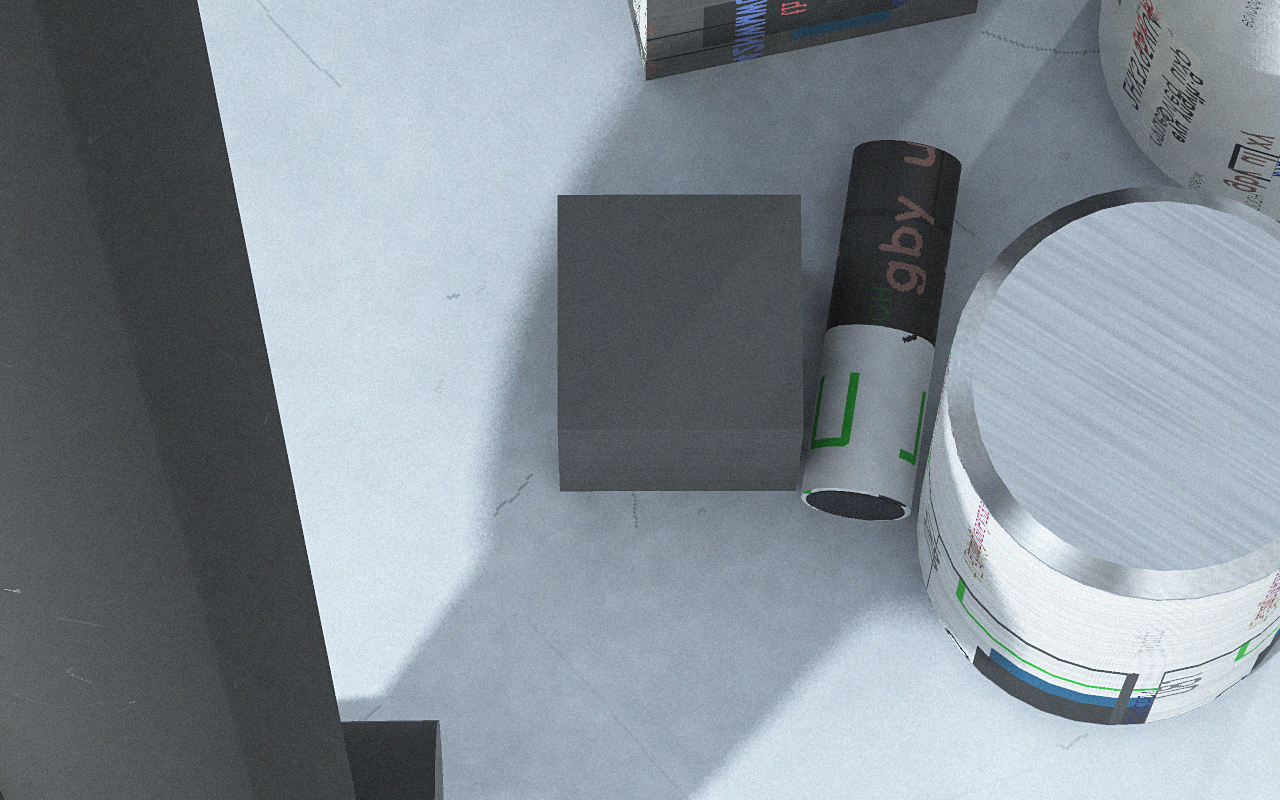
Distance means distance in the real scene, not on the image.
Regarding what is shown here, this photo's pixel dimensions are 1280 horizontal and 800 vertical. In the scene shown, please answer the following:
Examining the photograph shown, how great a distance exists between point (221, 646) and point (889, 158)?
0.420 m

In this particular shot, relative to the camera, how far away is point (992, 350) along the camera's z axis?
0.970 metres

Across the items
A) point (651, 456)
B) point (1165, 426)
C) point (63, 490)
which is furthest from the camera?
point (651, 456)

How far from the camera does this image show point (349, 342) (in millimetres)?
1084

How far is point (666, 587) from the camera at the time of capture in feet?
3.516

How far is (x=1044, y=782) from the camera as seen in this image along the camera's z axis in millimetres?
1062

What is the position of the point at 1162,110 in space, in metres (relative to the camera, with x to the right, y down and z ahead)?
(0.098, -0.054, 1.061)

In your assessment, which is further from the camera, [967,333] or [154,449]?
[967,333]

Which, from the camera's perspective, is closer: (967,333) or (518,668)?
(967,333)

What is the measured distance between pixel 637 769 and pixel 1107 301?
0.488 ft

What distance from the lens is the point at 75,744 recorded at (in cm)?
69.6

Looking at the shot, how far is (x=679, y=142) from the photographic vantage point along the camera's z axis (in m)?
1.095

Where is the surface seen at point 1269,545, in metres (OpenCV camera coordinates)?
(0.107, 0.025, 0.961)

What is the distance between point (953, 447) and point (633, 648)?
0.382ft

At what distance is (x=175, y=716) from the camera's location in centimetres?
68.9

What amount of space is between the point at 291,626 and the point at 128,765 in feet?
0.090

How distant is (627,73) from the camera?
109.9 centimetres
